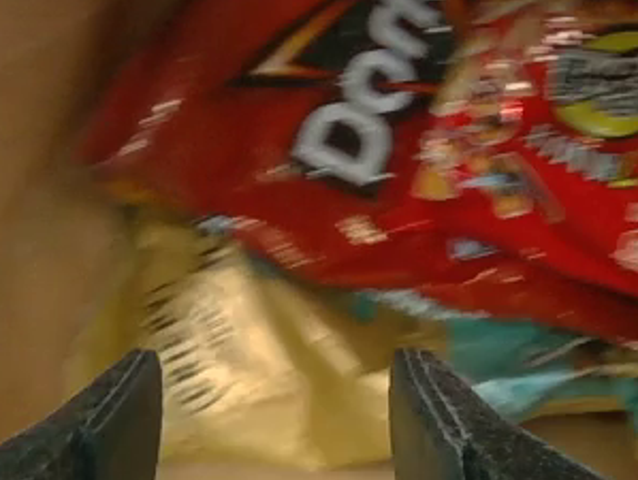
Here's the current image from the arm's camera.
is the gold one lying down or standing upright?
It's lying down.
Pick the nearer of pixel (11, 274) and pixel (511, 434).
pixel (511, 434)
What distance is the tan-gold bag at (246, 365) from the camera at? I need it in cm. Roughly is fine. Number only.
28
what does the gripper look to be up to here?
It looks to be reaching in to pick up a snack bag.
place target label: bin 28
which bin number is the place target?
The place target is bin 28.
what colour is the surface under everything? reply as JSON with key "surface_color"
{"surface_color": "tan-brown"}
